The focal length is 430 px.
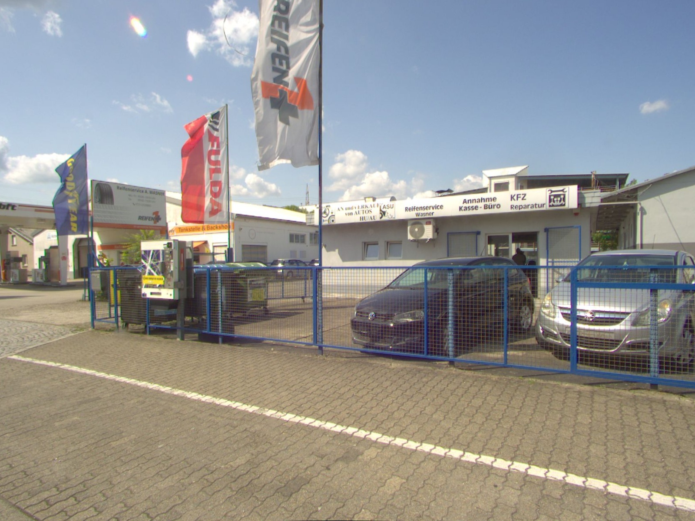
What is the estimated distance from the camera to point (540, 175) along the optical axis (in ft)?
235

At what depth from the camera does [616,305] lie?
527 centimetres

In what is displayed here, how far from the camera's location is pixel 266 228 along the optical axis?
1290 inches

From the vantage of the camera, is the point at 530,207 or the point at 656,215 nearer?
the point at 530,207

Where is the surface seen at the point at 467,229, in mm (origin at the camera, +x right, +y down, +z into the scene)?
(4031, -994, 14528)

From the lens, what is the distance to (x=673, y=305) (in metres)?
4.23

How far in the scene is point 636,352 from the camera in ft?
14.9

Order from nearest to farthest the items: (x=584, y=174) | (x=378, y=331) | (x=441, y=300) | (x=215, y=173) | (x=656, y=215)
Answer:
1. (x=441, y=300)
2. (x=378, y=331)
3. (x=215, y=173)
4. (x=656, y=215)
5. (x=584, y=174)

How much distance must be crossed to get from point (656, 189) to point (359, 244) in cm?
2267

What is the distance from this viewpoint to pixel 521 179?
73772 millimetres

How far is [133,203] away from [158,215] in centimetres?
73

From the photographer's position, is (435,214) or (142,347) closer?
(142,347)

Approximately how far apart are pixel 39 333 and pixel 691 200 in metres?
33.6

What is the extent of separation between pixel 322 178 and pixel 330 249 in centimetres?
1094

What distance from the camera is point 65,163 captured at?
1661cm

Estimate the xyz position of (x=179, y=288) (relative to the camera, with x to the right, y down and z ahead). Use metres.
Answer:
(-2.99, 0.47, 7.48)

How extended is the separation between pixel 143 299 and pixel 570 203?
11.4m

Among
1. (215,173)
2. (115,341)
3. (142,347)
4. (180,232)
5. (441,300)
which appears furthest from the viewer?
(180,232)

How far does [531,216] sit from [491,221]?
1.20 meters

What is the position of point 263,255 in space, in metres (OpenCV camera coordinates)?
(-6.43, -0.36, 32.57)

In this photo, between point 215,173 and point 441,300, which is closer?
point 441,300

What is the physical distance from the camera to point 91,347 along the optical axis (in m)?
7.10

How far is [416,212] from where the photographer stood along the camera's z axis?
14647 mm
